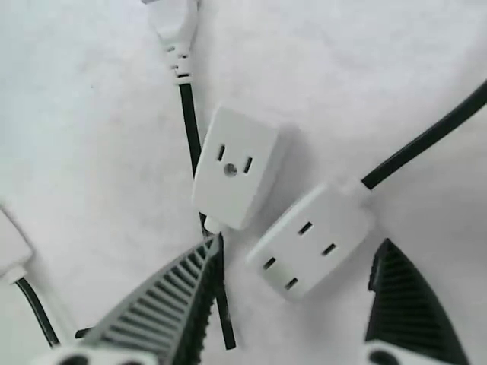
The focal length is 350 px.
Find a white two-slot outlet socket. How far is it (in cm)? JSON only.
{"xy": [242, 152], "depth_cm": 13.0}
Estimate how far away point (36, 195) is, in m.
0.18
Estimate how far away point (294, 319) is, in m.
0.16
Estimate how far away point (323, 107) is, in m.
0.13
